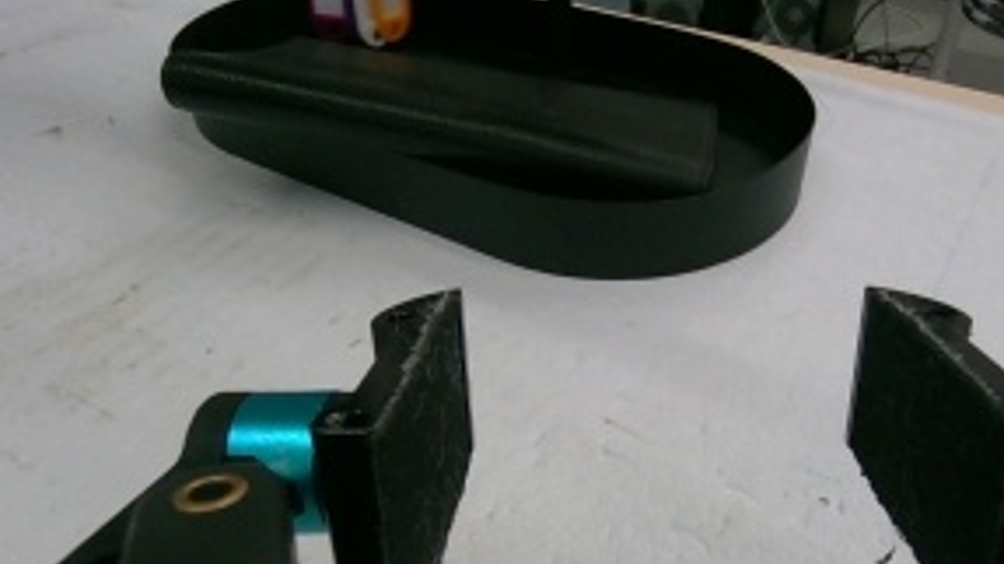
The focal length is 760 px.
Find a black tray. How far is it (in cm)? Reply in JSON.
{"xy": [568, 204], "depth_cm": 23.8}
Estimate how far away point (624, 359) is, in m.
0.229
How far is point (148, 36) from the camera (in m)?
0.426
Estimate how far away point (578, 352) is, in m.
0.231
